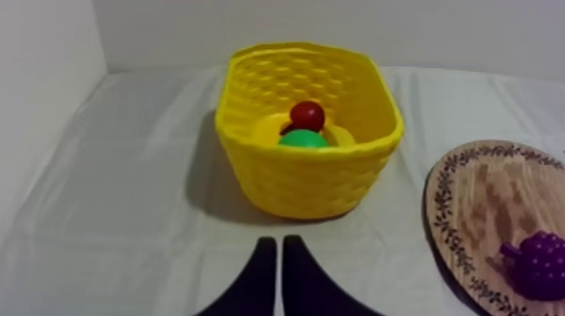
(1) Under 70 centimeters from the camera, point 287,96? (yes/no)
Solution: yes
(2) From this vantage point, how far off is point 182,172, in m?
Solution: approx. 0.440 meters
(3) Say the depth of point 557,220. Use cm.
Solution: approx. 34.3 centimeters
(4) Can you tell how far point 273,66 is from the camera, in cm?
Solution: approx. 49.2 centimeters
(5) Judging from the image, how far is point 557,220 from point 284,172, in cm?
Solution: approx. 33.7 centimeters
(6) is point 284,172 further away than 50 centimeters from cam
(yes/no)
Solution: no
